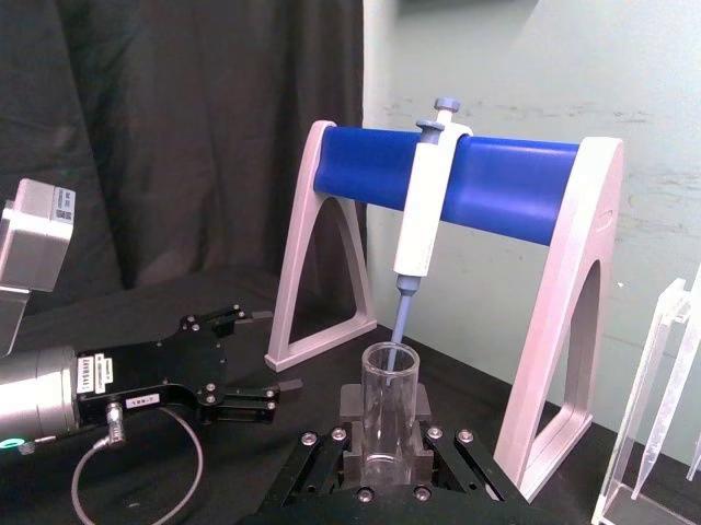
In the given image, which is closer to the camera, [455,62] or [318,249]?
[455,62]

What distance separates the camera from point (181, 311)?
63.5 cm

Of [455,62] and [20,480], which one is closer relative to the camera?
[20,480]

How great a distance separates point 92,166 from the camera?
602 millimetres

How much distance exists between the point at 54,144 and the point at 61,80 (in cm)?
8.2

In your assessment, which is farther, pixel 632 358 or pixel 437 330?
pixel 437 330

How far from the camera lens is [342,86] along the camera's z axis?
2.595ft

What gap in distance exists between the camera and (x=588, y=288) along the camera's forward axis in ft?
1.051

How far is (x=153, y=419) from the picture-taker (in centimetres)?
41.8

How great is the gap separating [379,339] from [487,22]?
52.0 centimetres

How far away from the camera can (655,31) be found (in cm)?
53.4

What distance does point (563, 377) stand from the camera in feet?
2.463

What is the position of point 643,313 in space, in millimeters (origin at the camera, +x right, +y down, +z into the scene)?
(433, 74, 631)

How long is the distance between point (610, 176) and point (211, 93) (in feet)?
1.992

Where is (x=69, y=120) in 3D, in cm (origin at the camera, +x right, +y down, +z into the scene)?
(-37.2, -18.9, 56.6)

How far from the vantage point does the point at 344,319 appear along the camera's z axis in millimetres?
623

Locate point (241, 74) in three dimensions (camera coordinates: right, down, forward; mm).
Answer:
(-178, -309, 703)

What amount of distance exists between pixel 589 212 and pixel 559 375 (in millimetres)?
586

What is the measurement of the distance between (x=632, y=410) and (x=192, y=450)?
1.154 ft

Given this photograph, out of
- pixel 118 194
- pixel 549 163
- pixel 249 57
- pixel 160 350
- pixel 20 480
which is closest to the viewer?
pixel 549 163

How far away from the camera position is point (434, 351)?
54.5cm

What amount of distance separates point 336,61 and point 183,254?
0.437 meters

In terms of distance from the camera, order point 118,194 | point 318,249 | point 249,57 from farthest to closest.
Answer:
point 318,249 → point 249,57 → point 118,194
